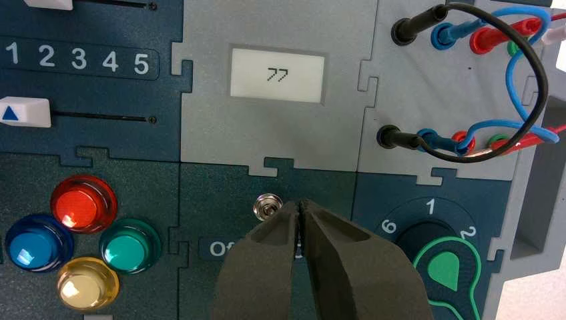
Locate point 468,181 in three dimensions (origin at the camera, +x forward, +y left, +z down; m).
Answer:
(0.171, -0.113, 0.014)

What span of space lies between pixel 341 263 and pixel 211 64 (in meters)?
0.12

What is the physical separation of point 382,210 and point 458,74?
0.09 metres

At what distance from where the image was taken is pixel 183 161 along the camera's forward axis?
6.07 inches

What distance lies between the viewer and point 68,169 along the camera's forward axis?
0.15m

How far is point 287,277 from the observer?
7.0 centimetres

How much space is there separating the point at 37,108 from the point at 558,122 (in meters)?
0.29

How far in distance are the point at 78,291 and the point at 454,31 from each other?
240 millimetres

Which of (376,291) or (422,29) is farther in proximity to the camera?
(422,29)

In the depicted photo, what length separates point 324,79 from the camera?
15.3 centimetres

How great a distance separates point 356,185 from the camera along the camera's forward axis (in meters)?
0.17

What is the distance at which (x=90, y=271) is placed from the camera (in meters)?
0.15

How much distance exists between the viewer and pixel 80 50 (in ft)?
0.46

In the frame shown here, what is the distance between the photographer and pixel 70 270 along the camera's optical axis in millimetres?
155

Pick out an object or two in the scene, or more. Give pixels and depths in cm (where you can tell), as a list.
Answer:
- top switch (267, 207)
- small display (277, 75): 15.1 cm
- green knob (448, 267): 15.5 cm

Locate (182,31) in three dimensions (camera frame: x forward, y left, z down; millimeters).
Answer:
(143, 50, -64)

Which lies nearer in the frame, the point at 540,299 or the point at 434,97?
the point at 434,97

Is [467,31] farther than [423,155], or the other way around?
[423,155]
